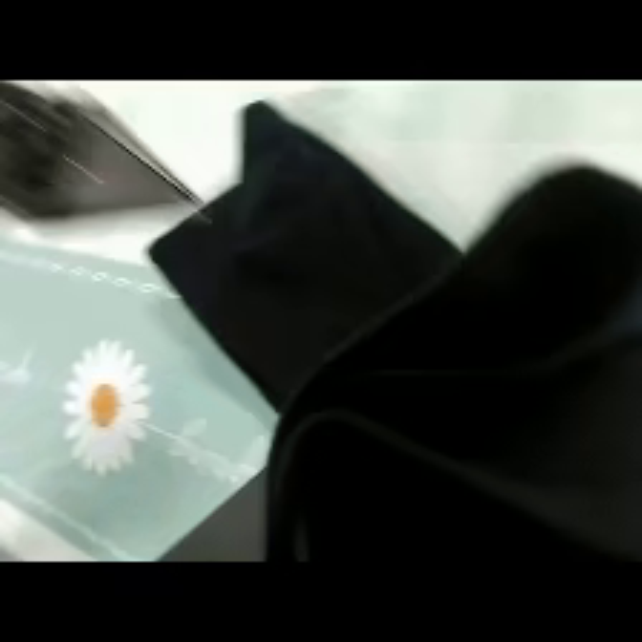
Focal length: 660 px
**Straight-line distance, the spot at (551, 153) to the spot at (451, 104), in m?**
0.080 m

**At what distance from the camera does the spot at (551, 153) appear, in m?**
0.392 m

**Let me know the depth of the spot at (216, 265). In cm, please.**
53.7 cm

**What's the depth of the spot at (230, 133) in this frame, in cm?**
55.3 cm

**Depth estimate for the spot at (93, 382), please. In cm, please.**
62.7 cm

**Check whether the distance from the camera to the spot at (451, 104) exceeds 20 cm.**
Yes

